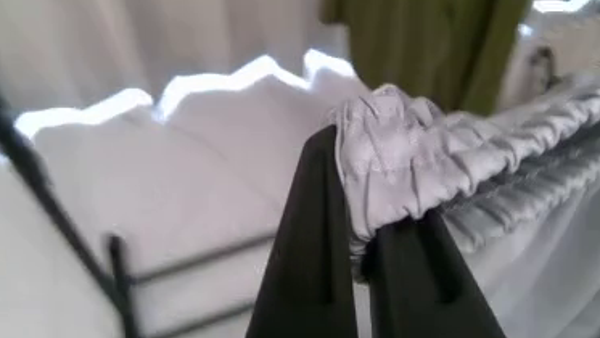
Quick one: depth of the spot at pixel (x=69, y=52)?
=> about 51 in
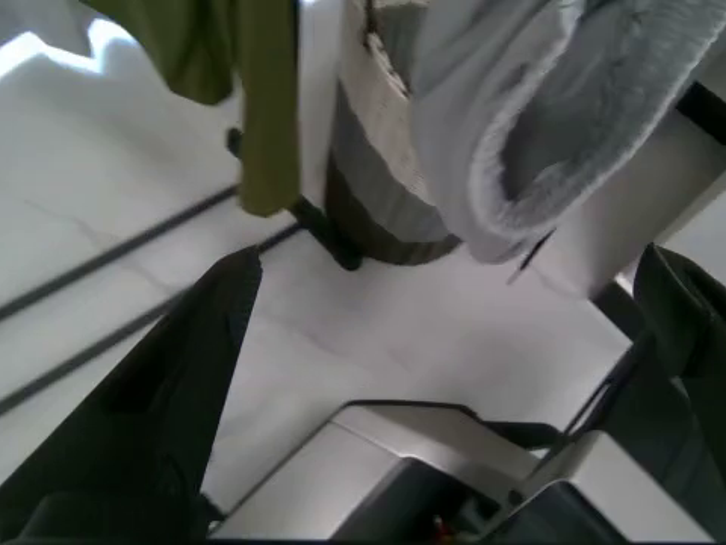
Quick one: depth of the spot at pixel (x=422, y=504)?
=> about 23 in
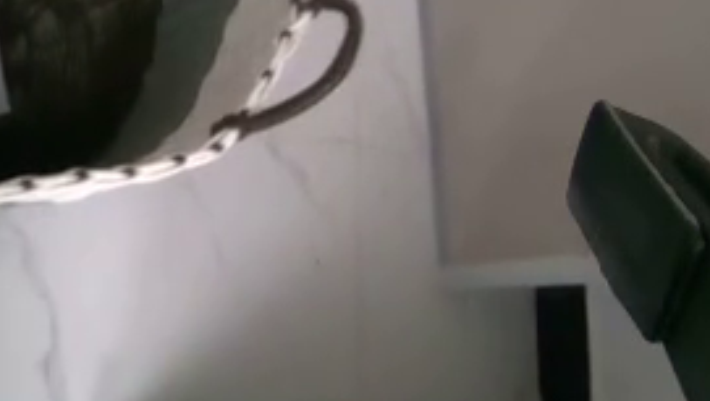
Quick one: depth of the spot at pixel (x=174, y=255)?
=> about 41 in
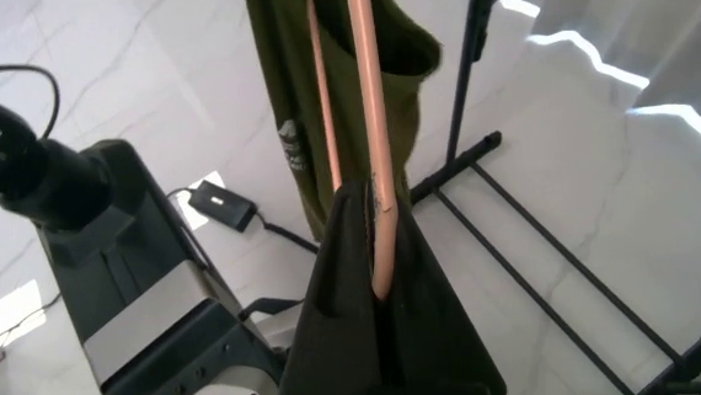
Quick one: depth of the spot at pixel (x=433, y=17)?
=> about 59 in
